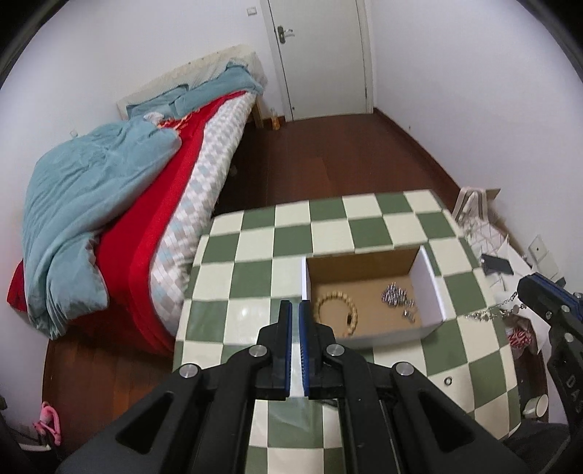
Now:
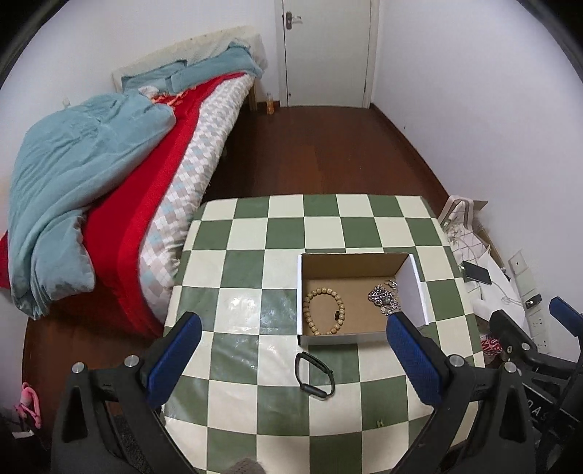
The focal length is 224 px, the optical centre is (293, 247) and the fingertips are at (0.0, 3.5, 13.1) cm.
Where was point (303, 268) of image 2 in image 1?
[310, 273]
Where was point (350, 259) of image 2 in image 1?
[359, 259]
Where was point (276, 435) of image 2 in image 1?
[287, 448]
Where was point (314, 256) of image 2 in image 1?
[320, 259]
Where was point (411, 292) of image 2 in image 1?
[425, 289]
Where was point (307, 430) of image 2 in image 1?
[321, 442]
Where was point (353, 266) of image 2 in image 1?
[363, 266]
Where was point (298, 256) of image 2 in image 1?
[303, 260]
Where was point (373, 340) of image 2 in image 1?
[389, 342]
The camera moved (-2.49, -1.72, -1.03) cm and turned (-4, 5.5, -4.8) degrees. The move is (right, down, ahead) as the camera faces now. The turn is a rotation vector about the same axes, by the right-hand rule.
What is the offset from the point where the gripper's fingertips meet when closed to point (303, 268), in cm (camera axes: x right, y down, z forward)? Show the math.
Match in image 1: (310, 273)
Lens distortion: small
Without the rotation = (310, 273) rotated by (4, -5.5, 4.8) degrees = (287, 258)
Disparity in x = 287 - 303 = -16 px
Pixels from centre = 287 - 293 = -6 px
Depth = (focal length · move right - pixels from centre · move ahead) / disparity = (224 · (-2.49) - (-6) · (-1.03)) / (-16) = (-557.76 - 6.18) / (-16) = -563.94 / (-16) = 35.2 cm
Right of the camera = (x - centre x) · depth / focal length = (303 - 293) · 35.2 / 224 = 1.6 cm
Down from the camera = (y - centre y) · depth / focal length = (268 - 247) · 35.2 / 224 = 3.3 cm
From the fingertips = (right, down, depth) - fingertips = (1.6, 3.3, 35.2) - (0.0, 3.5, 13.1) = (1.6, -0.2, 22.1) cm
Between the fingers? no
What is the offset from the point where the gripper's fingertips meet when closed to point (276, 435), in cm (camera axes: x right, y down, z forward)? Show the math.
Match in image 1: (287, 448)
Lens distortion: significant, but it mostly cancels in the depth
Without the rotation = (287, 448) rotated by (4, -5.5, 4.8) degrees = (251, 421)
Disparity in x = 251 - 276 = -25 px
Pixels from centre = 251 - 293 = -42 px
Depth = (focal length · move right - pixels from centre · move ahead) / disparity = (224 · (-2.49) - (-42) · (-1.03)) / (-25) = (-557.76 - 43.26) / (-25) = -601.02 / (-25) = 24.0 cm
Right of the camera ≈ -2.5 cm
Down from the camera ≈ 27.4 cm
From the fingertips = (right, down, depth) - fingertips = (-2.5, 27.4, 24.0) - (0.0, 3.5, 13.1) = (-2.5, 23.9, 10.9) cm
Between the fingers? no
